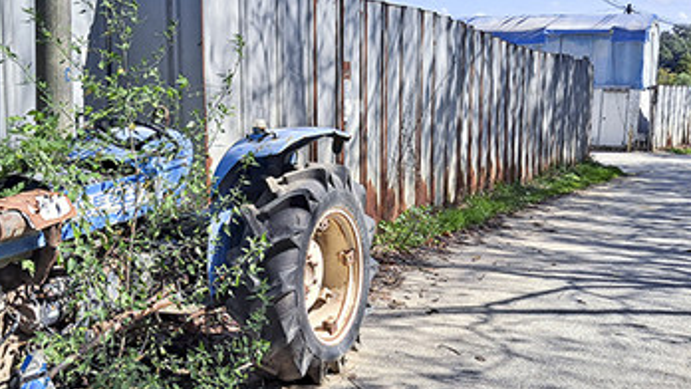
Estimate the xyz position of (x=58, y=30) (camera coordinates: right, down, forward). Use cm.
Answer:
(-168, -96, 457)

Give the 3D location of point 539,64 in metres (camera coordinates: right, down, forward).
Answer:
(3.57, -2.42, 15.54)

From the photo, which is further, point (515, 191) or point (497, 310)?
point (515, 191)

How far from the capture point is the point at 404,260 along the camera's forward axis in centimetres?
790

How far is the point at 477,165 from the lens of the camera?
40.6 ft

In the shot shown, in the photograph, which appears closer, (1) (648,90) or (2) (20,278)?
(2) (20,278)

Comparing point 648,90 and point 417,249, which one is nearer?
point 417,249

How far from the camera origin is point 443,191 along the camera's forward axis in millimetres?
10939

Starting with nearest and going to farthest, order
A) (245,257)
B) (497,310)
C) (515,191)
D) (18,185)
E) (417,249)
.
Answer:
(18,185) < (245,257) < (497,310) < (417,249) < (515,191)

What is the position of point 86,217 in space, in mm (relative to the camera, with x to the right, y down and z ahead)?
(-1097, 97, 3326)

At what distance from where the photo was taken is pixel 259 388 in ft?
14.3

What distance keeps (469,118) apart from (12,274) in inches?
367

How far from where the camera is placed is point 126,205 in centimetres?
362

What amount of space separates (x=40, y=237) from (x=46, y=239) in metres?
0.03

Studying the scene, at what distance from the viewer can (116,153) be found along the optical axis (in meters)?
3.67

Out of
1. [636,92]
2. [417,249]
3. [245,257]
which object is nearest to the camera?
[245,257]

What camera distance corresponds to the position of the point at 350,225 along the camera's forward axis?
4748 mm

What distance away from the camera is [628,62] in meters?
33.8

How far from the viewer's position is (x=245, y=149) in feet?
14.2

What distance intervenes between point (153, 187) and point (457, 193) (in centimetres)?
817

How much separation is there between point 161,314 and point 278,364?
2.31 feet

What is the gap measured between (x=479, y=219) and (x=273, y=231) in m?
6.78

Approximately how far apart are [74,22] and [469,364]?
3.35 meters
